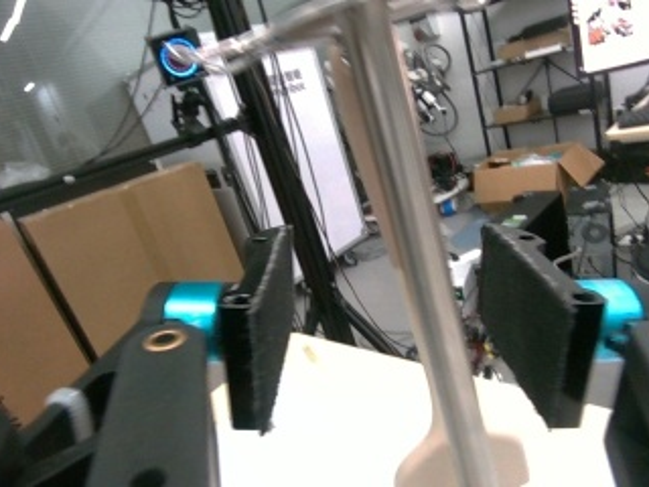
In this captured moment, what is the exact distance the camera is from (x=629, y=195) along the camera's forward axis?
2271mm

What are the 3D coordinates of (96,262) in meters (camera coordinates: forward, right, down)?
(1.803, -0.915, 0.077)

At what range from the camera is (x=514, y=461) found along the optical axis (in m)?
0.280

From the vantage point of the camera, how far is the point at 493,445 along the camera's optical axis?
0.902ft

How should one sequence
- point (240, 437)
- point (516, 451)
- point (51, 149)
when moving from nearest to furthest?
point (516, 451), point (240, 437), point (51, 149)

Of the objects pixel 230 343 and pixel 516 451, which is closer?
pixel 230 343

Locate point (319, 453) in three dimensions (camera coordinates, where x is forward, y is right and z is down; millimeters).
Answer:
(499, -5, 238)

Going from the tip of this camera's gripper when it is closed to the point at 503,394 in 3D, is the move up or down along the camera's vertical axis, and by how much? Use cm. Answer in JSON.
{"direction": "down", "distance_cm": 16.8}

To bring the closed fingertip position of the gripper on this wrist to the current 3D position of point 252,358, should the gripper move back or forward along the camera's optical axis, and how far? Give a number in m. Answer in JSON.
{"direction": "back", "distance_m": 0.038}

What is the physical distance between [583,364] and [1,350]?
199.5 cm

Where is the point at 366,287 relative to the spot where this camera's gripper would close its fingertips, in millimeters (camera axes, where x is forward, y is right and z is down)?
(2267, 213, 228)

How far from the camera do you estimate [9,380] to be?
5.388ft

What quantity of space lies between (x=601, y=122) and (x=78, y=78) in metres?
3.021

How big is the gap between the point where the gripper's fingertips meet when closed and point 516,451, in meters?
0.236

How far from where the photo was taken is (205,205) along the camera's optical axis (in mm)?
2071

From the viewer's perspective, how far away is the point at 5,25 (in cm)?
228.8

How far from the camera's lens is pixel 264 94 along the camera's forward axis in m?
1.399

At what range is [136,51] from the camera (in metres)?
2.677

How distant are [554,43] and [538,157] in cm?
69.6

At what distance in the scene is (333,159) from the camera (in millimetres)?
2527

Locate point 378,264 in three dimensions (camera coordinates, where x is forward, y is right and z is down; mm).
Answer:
(2582, 317, 124)

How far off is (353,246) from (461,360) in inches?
102.40

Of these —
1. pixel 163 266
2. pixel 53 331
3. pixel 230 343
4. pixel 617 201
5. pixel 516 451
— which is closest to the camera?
pixel 230 343

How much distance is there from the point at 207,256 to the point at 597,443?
1869mm

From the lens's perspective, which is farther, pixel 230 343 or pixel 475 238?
pixel 475 238

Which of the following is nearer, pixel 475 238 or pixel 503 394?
pixel 503 394

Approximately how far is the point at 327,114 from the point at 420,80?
1.005 m
